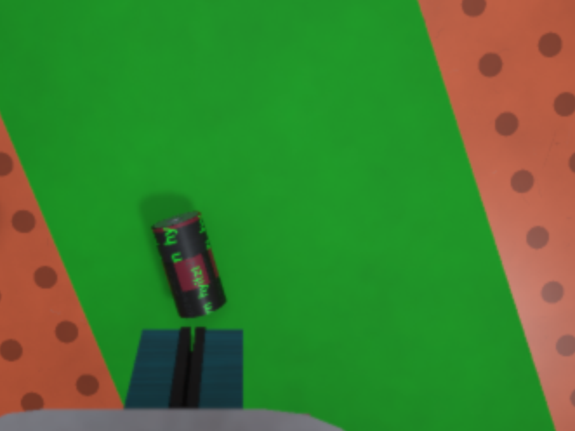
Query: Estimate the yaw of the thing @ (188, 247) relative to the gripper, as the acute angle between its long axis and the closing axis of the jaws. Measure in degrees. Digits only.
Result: 74
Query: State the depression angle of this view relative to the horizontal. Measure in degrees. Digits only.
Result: 78
